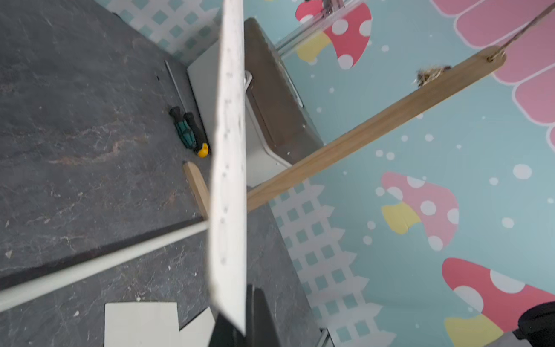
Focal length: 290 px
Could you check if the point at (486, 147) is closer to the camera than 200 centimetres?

Yes

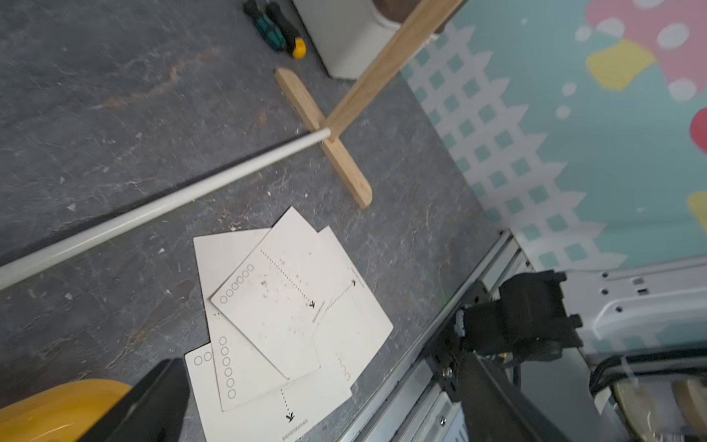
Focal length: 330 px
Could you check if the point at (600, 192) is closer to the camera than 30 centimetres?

No

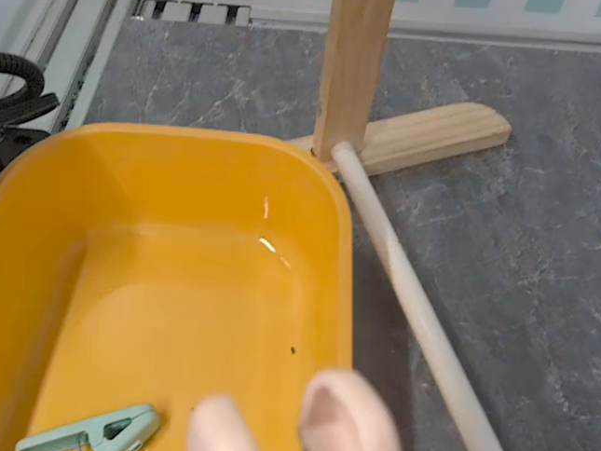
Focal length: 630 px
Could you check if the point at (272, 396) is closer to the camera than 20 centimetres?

No

